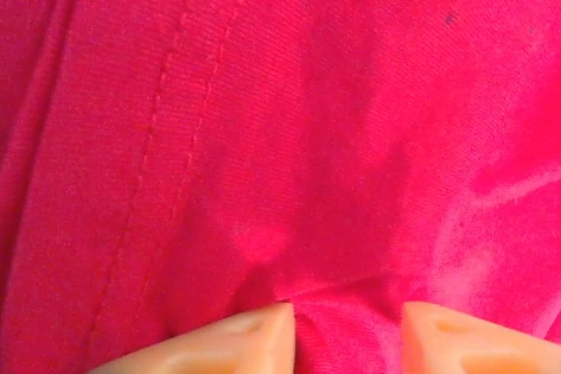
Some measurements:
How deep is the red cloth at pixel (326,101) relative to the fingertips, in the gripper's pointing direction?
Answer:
around 0.013 m
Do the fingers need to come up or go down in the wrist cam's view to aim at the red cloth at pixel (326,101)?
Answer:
up
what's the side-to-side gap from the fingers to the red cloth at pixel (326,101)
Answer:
left by 0.004 m
